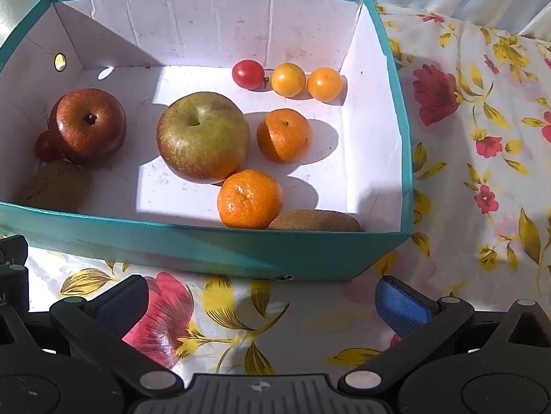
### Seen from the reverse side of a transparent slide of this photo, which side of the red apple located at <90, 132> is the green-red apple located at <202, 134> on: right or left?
Left.

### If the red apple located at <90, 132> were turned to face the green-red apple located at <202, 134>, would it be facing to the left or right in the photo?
Right.

